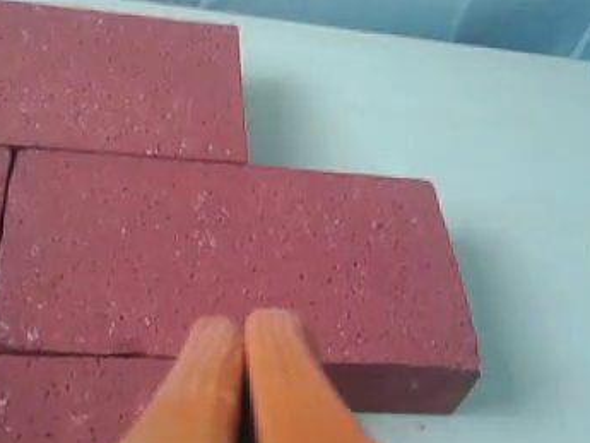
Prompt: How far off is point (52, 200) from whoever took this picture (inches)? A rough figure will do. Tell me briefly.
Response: Relative to the camera, point (52, 200) sits at a depth of 16 inches.

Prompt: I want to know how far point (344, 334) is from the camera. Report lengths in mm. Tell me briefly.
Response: From where the picture was taken, point (344, 334) is about 413 millimetres away.

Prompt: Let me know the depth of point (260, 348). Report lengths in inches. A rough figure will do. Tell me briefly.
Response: Looking through the camera, point (260, 348) is about 4 inches away.

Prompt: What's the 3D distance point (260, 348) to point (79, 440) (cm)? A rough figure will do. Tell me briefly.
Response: The vector from point (260, 348) to point (79, 440) has a length of 27 centimetres.

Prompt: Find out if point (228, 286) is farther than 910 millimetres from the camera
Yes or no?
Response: no

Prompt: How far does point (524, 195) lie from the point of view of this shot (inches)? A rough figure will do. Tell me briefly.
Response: From where the picture was taken, point (524, 195) is about 22 inches away.

